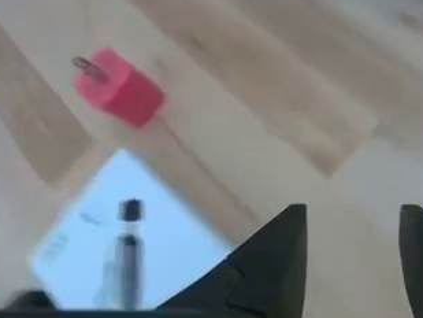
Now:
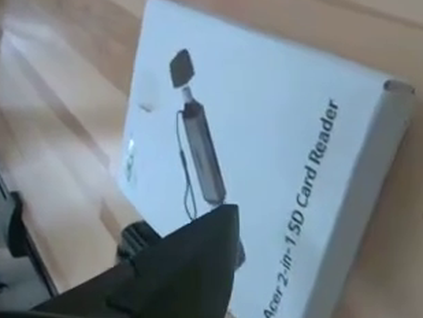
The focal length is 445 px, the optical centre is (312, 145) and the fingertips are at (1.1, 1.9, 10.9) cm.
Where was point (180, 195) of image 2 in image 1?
[92, 291]
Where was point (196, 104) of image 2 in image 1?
[138, 238]
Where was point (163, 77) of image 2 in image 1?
[113, 207]
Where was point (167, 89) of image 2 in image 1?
[112, 216]
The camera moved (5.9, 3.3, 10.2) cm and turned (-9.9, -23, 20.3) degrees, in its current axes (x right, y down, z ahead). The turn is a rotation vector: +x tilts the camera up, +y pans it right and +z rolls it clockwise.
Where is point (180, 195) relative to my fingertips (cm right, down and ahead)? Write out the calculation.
Match in image 1: (92, 291)
Lens distortion: small
Corrected for the turn = (92, 291) rotated by (9.9, 23, -20.3) degrees = (330, 231)
Shift in x = 330 - 180 = 150 px
Pixels from centre = 330 - 312 = 18 px
Depth = (focal length * move right - pixels from centre * move ahead) / shift = (445 * 5.9 - 18 * 10.2) / 150 = (2625.5 - 183.6) / 150 = 2441.9 / 150 = 16.3 cm
Right of the camera = (x - centre x) * depth / focal length = (180 - 312) * 16.3 / 445 = -4.8 cm
Down from the camera = (y - centre y) * depth / focal length = (195 - 145) * 16.3 / 445 = 1.8 cm
From the fingertips = (right, down, depth) - fingertips = (-4.8, 1.8, 16.3) - (1.1, 1.9, 10.9) = (-5.9, -0.1, 5.4) cm
Between the fingers? no
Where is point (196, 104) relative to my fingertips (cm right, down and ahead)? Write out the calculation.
Match in image 1: (138, 238)
Lens distortion: small
Corrected for the turn = (138, 238) rotated by (9.9, 23, -20.3) degrees = (349, 177)
Shift in x = 349 - 196 = 153 px
Pixels from centre = 349 - 312 = 37 px
Depth = (focal length * move right - pixels from centre * move ahead) / shift = (445 * 5.9 - 37 * 10.2) / 153 = (2625.5 - 377.4) / 153 = 2248.1 / 153 = 14.7 cm
Right of the camera = (x - centre x) * depth / focal length = (196 - 312) * 14.7 / 445 = -3.8 cm
Down from the camera = (y - centre y) * depth / focal length = (104 - 145) * 14.7 / 445 = -1.4 cm
From the fingertips = (right, down, depth) - fingertips = (-3.8, -1.4, 14.7) - (1.1, 1.9, 10.9) = (-4.9, -3.3, 3.8) cm
Between the fingers? no
